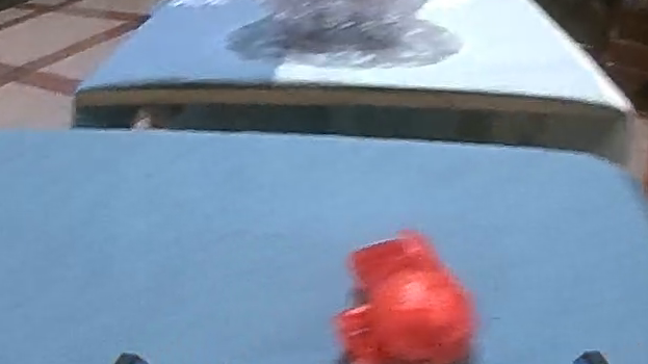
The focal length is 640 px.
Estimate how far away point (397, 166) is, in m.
0.477
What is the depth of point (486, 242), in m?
0.397
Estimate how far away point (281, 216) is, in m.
0.414
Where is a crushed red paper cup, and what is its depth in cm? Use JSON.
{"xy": [413, 316], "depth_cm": 28.1}
